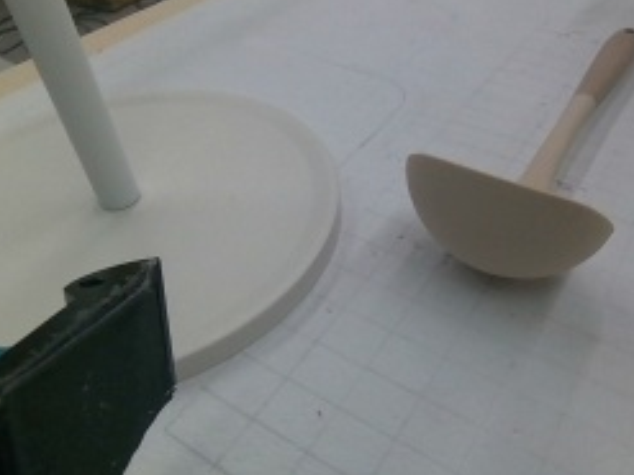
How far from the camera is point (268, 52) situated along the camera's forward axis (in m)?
0.417

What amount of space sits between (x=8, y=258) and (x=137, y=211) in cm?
5.6

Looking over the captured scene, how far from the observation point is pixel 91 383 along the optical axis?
7.2 centimetres

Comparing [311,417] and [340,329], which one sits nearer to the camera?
[311,417]

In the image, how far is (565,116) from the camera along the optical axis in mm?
325

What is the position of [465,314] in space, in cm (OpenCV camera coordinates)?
(6.3, 3.2, 22.7)

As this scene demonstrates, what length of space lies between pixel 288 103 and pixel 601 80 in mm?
201

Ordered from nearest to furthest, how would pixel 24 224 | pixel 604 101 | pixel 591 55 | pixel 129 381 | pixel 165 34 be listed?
1. pixel 129 381
2. pixel 24 224
3. pixel 604 101
4. pixel 591 55
5. pixel 165 34

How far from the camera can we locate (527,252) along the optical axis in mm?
207

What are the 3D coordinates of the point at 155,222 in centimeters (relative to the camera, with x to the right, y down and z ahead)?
(-7.4, -0.7, 26.8)

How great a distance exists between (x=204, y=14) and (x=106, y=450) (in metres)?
0.456

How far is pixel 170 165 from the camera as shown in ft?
0.987

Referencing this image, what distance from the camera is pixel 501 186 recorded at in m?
0.197

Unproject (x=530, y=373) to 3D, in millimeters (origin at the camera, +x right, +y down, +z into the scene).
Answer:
(82, 52, 204)

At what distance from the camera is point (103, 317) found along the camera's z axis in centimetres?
7.7

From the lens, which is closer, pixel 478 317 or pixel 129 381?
pixel 129 381

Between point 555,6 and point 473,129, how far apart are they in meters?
0.215

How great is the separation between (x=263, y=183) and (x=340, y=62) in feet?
0.511

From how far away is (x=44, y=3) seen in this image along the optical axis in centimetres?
21.9

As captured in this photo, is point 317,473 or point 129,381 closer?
point 129,381

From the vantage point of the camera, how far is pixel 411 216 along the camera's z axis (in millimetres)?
274

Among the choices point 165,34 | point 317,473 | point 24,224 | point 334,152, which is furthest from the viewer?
point 165,34

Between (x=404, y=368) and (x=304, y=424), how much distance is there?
0.043m
